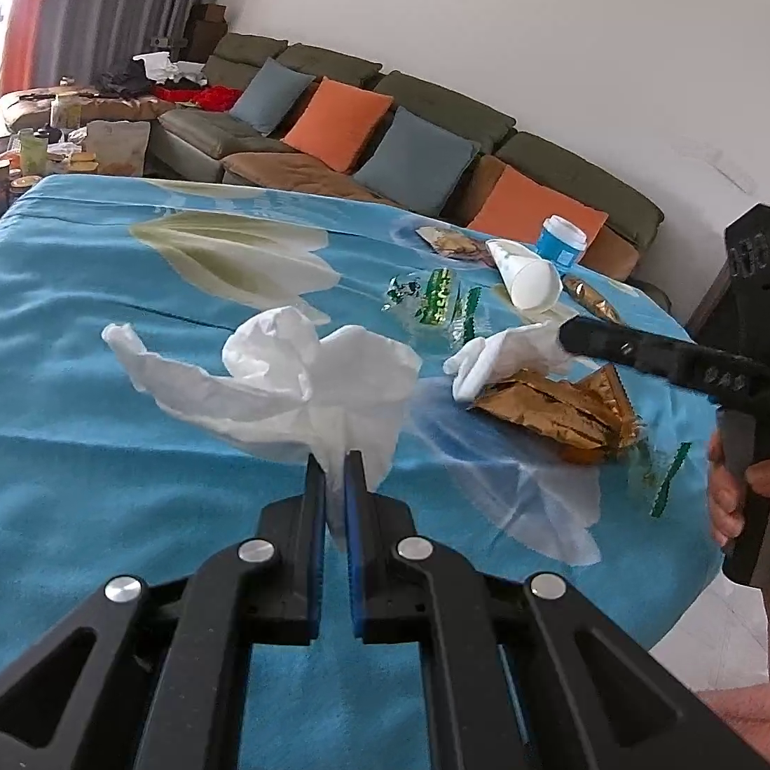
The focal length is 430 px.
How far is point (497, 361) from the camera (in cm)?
22.8
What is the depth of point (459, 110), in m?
1.587
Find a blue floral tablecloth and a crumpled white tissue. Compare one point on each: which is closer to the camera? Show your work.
Blue floral tablecloth: pixel (48, 436), depth ≈ 14.6 cm
Crumpled white tissue: pixel (300, 387), depth ≈ 12.4 cm
Compare the depths: 12.4 < 14.6
Answer: crumpled white tissue
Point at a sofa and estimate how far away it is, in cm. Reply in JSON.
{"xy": [441, 100], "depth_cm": 162.8}
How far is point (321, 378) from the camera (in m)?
0.127
